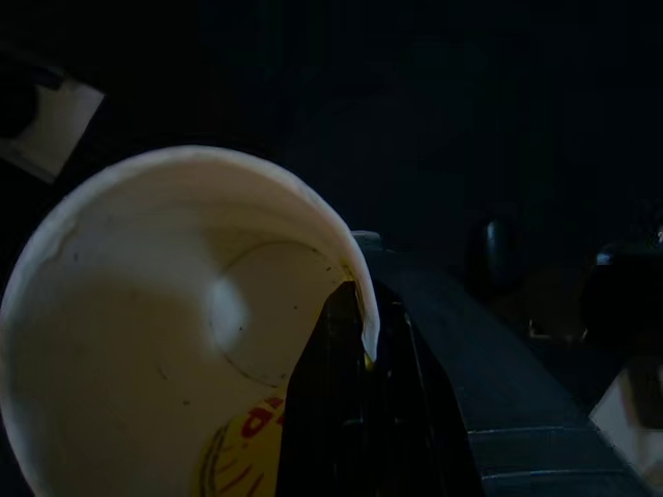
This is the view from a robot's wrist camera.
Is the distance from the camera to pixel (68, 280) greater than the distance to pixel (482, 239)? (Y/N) N
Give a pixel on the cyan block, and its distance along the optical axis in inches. I can't see the cyan block here.
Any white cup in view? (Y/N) Y
